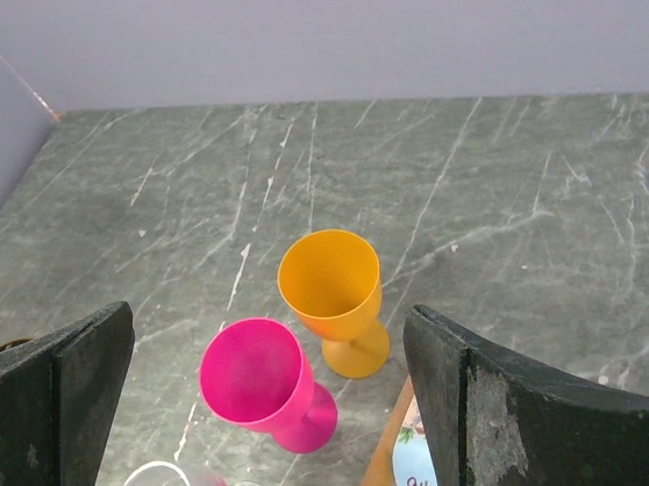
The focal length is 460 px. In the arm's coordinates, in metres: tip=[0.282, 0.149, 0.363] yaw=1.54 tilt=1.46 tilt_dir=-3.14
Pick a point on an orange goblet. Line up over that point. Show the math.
Orange goblet: at (329, 271)
Going straight down, the gripper lands at: (386, 466)
Gap right in the picture ≈ -0.024 m
Gap up in the picture ≈ 0.153 m
Picture right, in the arm's axes = (cos(yaw), sin(yaw)) = (cos(1.54), sin(1.54)) = (0.031, 1.000)
Picture up, in the arm's axes = (-sin(yaw), cos(yaw)) = (-1.000, 0.031)
Move = gap right * picture right + gap up * picture up = -0.024 * (0.031, 1.000) + 0.153 * (-1.000, 0.031) = (-0.154, -0.019) m
Target = tip + move = (0.282, 0.149) + (-0.154, -0.019) = (0.128, 0.130) m
Length of the move = sqrt((-0.154)^2 + (-0.019)^2) = 0.155 m
Lined up to begin with (within 0.02 m)? 0.155 >= 0.02, so no
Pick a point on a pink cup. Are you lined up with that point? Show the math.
Pink cup: at (257, 385)
Going straight down, the gripper lands at: (386, 466)
Gap right in the picture ≈ -0.100 m
Gap up in the picture ≈ 0.060 m
Picture right, in the arm's axes = (cos(yaw), sin(yaw)) = (cos(1.54), sin(1.54)) = (0.031, 1.000)
Picture up, in the arm's axes = (-sin(yaw), cos(yaw)) = (-1.000, 0.031)
Move = gap right * picture right + gap up * picture up = -0.100 * (0.031, 1.000) + 0.060 * (-1.000, 0.031) = (-0.063, -0.098) m
Target = tip + move = (0.282, 0.149) + (-0.063, -0.098) = (0.219, 0.051) m
Length of the move = sqrt((-0.063)^2 + (-0.098)^2) = 0.117 m
Lined up (within 0.02 m)? 0.117 >= 0.02, so no
